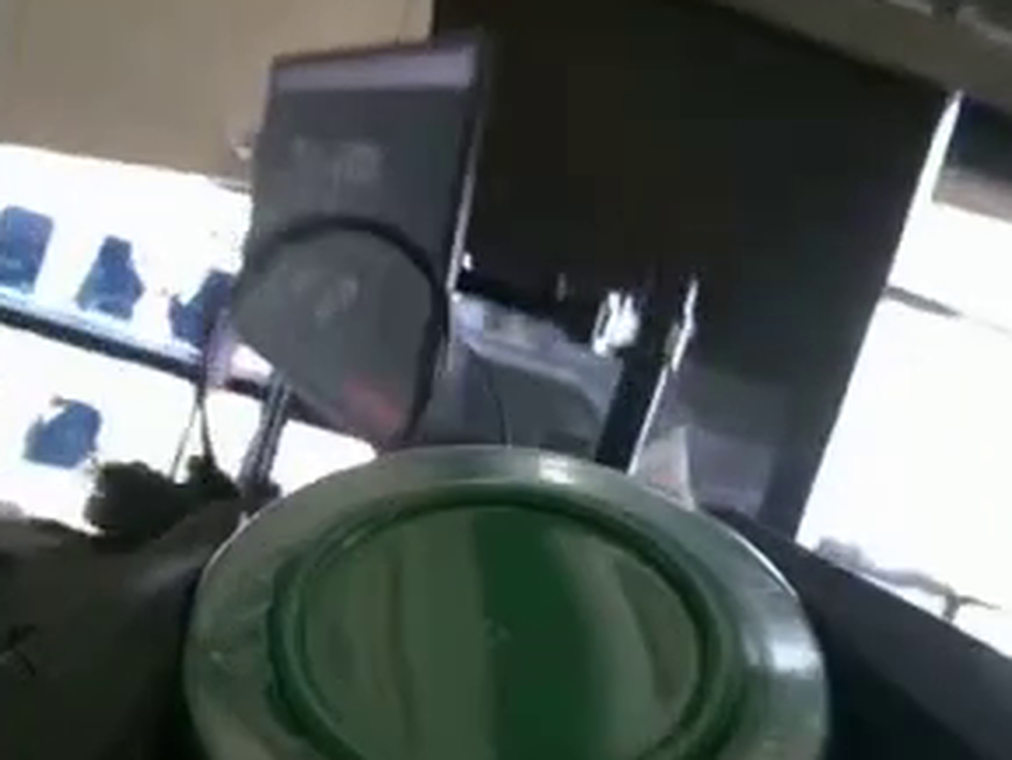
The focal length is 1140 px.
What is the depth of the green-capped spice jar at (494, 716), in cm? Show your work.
Actual size ≈ 4.2 cm
Opposite edges: (191, 719), (825, 713)
Size in pixels = √((825 − 191)² + (719 − 713)²) = 634 px
Depth = focal length × actual size / size in pixels = 1140 × 4.2 / 634 = 7.6 cm
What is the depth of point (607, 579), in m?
0.084
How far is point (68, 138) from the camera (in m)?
2.517
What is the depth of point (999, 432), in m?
2.882
